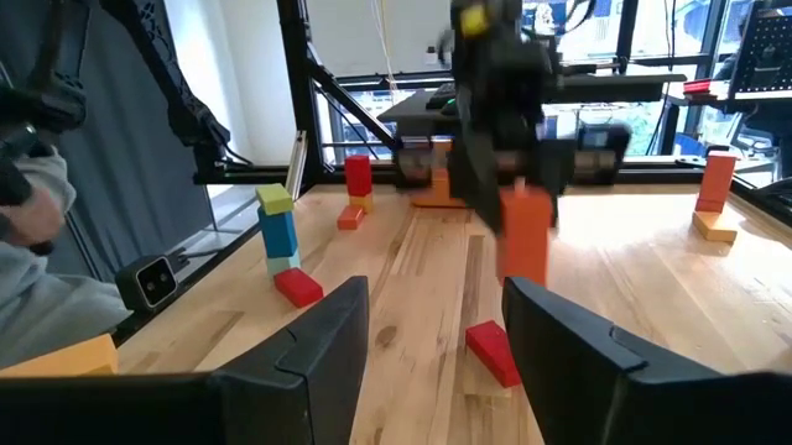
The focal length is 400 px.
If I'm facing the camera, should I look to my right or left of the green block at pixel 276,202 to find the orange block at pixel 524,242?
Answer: left
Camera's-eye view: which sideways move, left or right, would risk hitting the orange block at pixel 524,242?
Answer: right
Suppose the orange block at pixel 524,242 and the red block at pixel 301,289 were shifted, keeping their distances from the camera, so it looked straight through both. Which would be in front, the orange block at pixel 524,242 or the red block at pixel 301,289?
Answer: the orange block
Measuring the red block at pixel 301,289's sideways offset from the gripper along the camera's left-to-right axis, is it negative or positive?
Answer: negative
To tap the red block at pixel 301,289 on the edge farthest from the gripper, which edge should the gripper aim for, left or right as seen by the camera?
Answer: left
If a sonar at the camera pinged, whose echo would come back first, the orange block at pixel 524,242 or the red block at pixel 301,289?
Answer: the orange block
